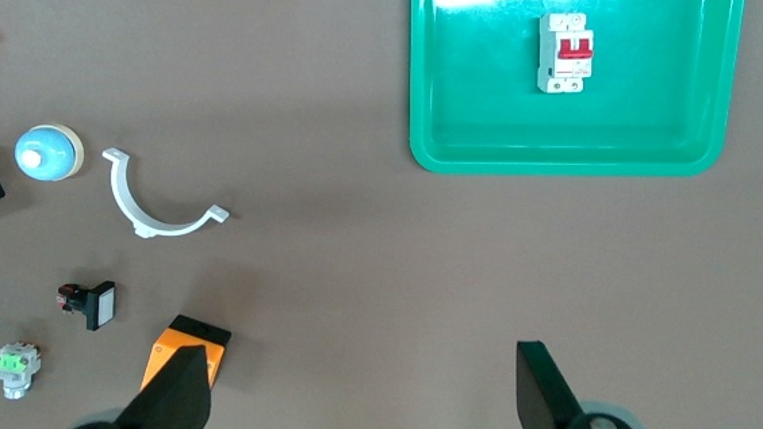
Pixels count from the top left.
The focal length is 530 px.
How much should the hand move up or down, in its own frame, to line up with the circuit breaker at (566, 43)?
Go 0.132 m up.

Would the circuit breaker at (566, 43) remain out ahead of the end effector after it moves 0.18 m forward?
Yes.

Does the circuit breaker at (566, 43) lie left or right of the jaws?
Should be right.

